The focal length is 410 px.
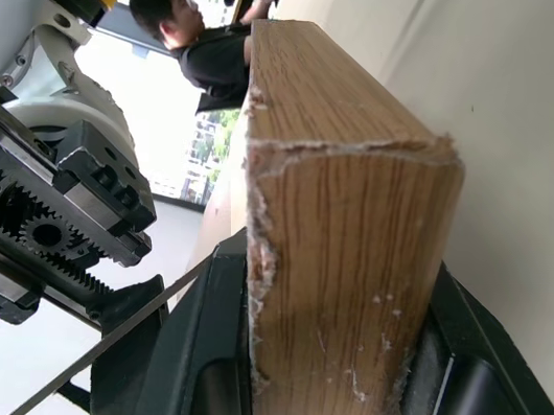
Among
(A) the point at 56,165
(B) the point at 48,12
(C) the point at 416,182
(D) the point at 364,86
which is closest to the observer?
(C) the point at 416,182

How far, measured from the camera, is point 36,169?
0.393ft

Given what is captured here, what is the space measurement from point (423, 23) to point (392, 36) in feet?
0.084

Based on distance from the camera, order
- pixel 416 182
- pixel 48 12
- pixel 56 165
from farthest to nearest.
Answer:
pixel 48 12, pixel 56 165, pixel 416 182

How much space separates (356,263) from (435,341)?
19 millimetres

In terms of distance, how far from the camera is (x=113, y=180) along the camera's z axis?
129 millimetres

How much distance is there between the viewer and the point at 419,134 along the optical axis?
0.200 feet

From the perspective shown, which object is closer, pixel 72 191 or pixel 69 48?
pixel 72 191

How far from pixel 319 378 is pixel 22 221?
0.106m

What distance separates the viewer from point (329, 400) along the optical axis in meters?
0.073

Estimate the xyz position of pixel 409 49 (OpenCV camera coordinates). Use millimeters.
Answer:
(58, -69, 180)

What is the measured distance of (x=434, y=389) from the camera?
0.208ft

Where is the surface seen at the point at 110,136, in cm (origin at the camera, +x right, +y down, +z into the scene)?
(-7.1, -3.0, 17.8)

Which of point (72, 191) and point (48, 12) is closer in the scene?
point (72, 191)

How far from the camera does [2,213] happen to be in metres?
0.125

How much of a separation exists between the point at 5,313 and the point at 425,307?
0.126 metres

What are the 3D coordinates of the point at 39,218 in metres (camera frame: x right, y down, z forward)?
(-0.074, 0.004, 0.127)

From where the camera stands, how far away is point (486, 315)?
6.8cm

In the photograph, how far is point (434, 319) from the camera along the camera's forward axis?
0.218 ft

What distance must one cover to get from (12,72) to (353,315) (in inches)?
7.70

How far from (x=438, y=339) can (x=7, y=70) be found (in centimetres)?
20.7

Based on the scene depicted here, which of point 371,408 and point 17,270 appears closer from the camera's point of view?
point 371,408

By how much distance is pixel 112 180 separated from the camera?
0.423 feet
